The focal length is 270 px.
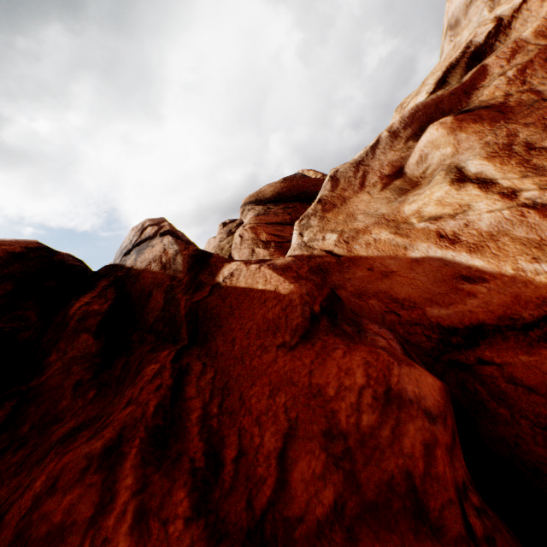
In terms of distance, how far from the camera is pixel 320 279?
14.5 feet

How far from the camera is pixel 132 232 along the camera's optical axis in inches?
296

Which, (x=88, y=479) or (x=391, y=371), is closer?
(x=88, y=479)

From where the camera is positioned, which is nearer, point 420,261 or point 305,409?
point 305,409

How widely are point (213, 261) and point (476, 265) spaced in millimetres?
5262

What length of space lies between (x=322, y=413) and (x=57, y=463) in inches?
93.1

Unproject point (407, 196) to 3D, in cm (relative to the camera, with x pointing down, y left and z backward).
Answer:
(-198, -342, -700)

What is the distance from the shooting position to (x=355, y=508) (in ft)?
7.33

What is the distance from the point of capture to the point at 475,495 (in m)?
2.84

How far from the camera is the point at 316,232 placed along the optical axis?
7.84m

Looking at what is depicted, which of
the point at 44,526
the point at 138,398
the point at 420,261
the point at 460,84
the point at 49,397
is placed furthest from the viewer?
the point at 460,84

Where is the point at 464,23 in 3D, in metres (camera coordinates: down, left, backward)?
(-7.22, -5.52, -7.90)

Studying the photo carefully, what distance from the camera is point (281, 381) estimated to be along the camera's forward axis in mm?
3020

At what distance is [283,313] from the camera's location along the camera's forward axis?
3.80 metres

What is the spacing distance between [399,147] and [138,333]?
7828 mm

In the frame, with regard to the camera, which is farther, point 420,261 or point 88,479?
point 420,261

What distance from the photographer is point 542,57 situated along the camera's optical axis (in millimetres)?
6105

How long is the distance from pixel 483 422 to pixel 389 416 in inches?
120

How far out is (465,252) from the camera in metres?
5.52

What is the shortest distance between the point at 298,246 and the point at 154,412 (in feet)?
19.3

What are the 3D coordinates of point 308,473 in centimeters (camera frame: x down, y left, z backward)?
(169, -29, -230)

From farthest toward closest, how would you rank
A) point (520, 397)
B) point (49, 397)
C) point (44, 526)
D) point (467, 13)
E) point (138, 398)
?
1. point (467, 13)
2. point (520, 397)
3. point (49, 397)
4. point (138, 398)
5. point (44, 526)

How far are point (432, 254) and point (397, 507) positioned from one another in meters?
4.95
